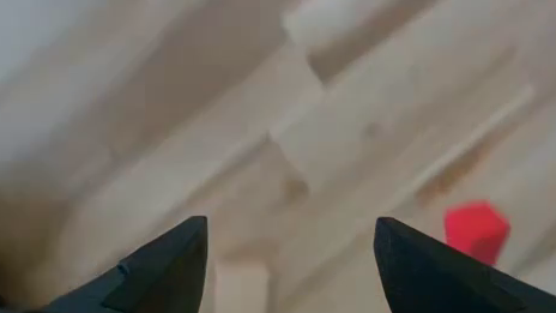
(1) After rotating the photo 90 degrees clockwise, is the red block at (475, 232) higher or lower than the tan block at (239, 302)?
Solution: lower
(2) If you subtract the horizontal image position of the red block at (475, 232) from that of the tan block at (239, 302), measured from the left edge, is the result positive?
Solution: no
